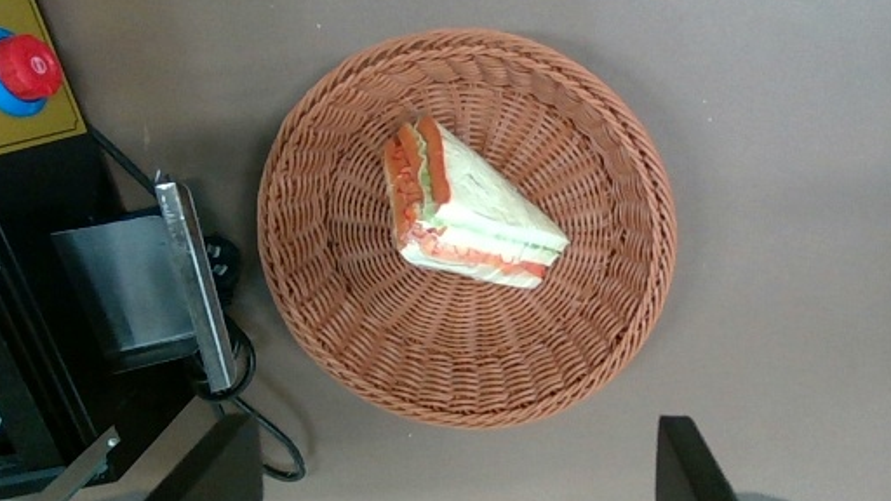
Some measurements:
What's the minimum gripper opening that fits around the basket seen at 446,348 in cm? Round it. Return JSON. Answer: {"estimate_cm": 29}
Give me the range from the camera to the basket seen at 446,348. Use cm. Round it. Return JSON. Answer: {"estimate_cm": 54}
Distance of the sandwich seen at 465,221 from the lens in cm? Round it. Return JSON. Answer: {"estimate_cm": 40}
